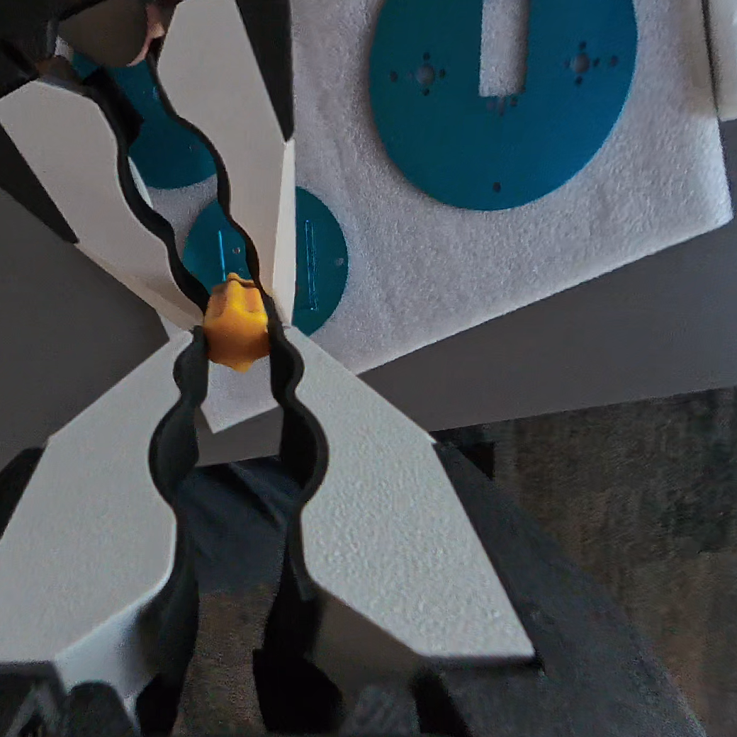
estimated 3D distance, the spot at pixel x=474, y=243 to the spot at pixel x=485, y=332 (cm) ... 5
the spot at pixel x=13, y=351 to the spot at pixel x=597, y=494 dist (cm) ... 120
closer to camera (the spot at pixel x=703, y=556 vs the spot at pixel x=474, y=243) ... spot at pixel x=474, y=243
